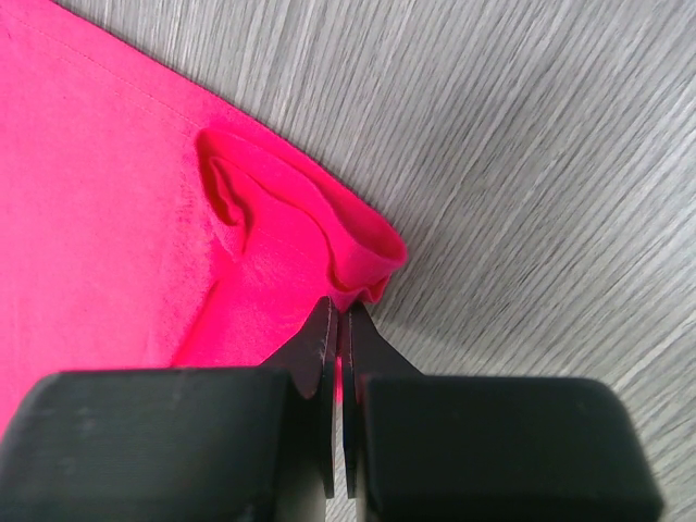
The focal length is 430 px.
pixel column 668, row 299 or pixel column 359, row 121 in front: pixel column 668, row 299
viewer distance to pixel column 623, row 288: 11.3 centimetres
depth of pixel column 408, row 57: 12.1 centimetres
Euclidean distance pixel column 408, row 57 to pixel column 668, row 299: 9.5 centimetres
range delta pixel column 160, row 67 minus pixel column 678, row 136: 6.3 centimetres
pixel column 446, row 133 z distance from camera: 12.2 centimetres
